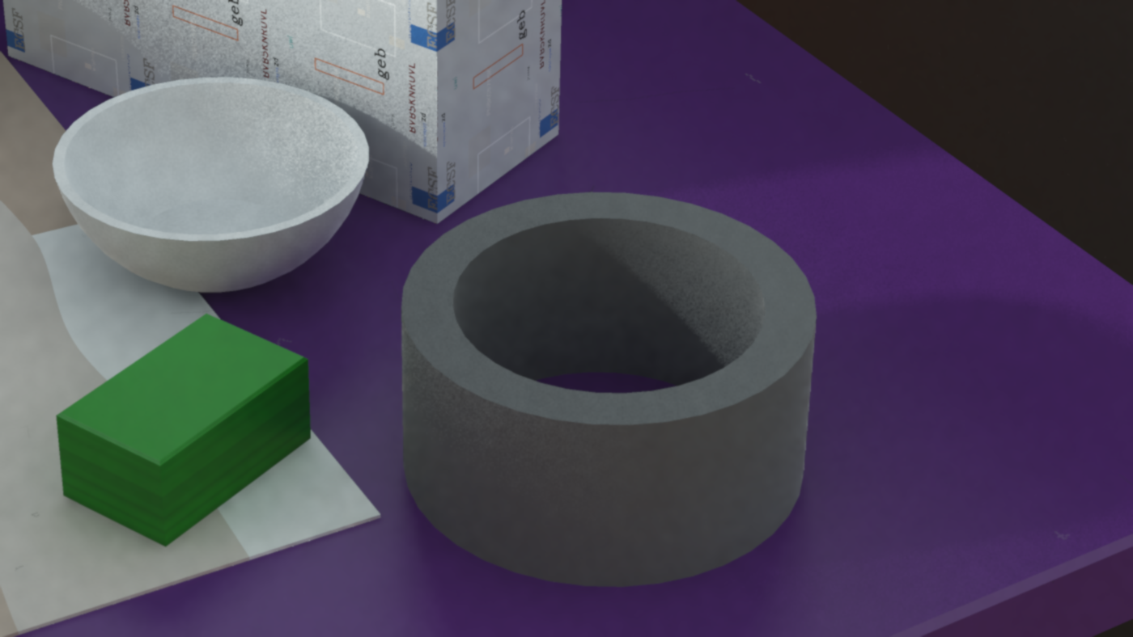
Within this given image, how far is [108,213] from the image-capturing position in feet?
2.716

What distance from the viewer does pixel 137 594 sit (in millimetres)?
711

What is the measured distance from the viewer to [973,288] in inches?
32.59

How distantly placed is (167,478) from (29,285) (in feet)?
0.405

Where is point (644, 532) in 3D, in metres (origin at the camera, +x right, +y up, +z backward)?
(0.018, -0.050, -0.710)

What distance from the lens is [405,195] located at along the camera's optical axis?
84.9 cm

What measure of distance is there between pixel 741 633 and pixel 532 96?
0.721 feet

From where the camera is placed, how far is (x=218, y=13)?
33.80 inches

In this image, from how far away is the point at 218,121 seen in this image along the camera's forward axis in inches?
33.47

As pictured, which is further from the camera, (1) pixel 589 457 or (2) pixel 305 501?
(2) pixel 305 501

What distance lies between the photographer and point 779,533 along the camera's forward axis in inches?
29.01

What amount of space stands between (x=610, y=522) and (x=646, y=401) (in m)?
0.031

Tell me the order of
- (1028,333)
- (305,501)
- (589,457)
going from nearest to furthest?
(589,457) → (305,501) → (1028,333)

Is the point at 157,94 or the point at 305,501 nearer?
the point at 305,501

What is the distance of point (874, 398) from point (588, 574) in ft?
0.356

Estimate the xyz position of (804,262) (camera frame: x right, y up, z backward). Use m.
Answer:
(0.066, 0.016, -0.837)

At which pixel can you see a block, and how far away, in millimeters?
(184, 428), 721 millimeters

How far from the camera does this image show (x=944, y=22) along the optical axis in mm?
1165
